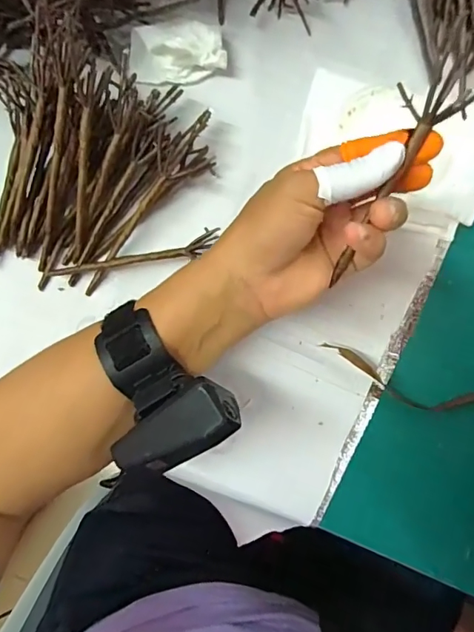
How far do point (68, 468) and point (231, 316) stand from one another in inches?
4.98

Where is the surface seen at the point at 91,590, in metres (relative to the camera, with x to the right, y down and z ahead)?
(-0.126, 0.237, 0.403)

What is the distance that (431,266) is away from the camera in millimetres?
339

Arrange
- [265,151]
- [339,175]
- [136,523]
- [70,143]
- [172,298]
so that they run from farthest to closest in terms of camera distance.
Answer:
[136,523], [265,151], [70,143], [172,298], [339,175]

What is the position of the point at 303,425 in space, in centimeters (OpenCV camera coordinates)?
(4.5, 7.5, 31.8)

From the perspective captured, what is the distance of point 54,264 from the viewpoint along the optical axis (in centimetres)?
33.1

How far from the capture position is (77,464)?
0.874 feet

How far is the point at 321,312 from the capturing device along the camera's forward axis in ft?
1.095

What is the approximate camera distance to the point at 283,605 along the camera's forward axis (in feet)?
1.325

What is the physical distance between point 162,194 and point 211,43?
117 millimetres

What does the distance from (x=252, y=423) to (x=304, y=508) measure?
2.53 inches

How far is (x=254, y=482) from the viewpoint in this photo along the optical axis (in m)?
0.315

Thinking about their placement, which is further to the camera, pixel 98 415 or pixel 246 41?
pixel 246 41

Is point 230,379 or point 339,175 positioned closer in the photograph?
point 339,175

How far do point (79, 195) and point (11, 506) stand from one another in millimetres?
194

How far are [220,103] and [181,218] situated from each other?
0.097 meters

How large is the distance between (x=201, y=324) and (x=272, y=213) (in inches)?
2.80

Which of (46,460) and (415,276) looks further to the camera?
(415,276)

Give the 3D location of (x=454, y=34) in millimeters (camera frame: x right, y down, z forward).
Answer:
(169, -219, 364)

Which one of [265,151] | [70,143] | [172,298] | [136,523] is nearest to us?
[172,298]

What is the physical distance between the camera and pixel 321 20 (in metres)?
0.377

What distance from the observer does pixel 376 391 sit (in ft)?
1.056

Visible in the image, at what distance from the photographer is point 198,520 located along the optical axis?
0.440 m
